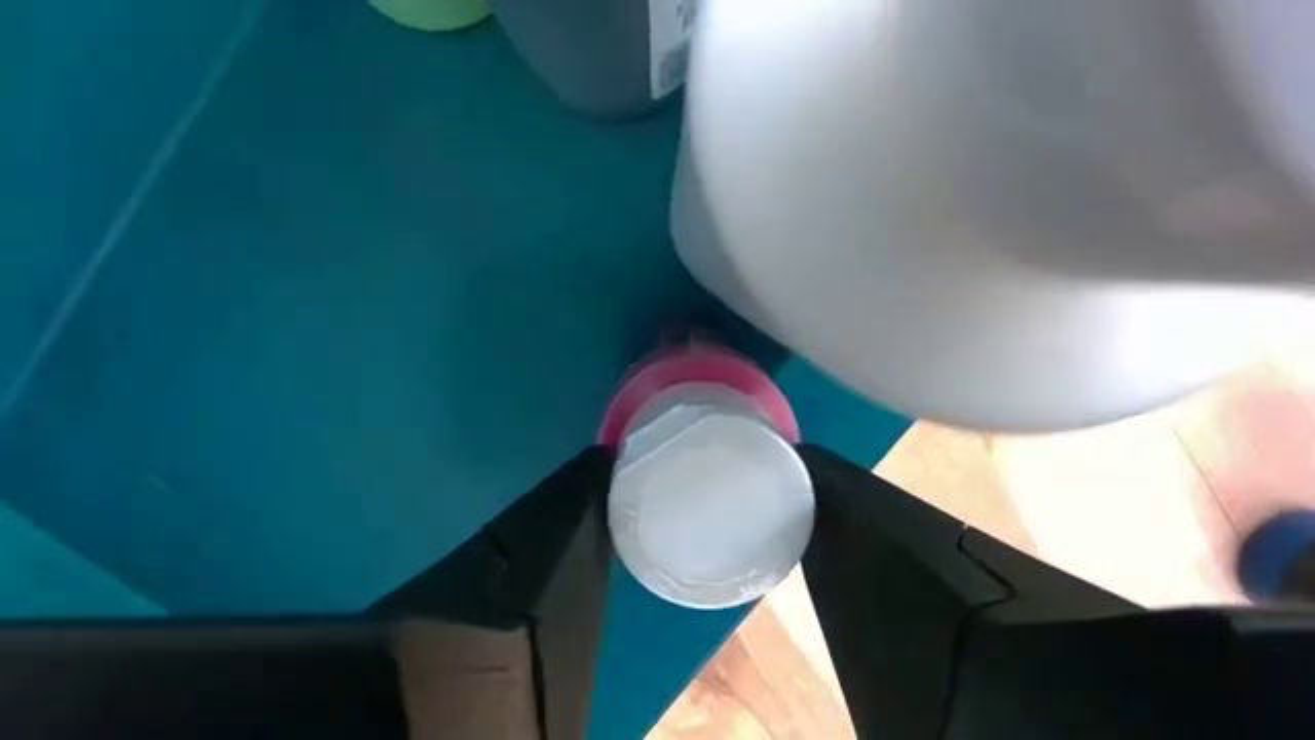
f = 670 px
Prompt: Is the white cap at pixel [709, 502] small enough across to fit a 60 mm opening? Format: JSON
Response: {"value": true}

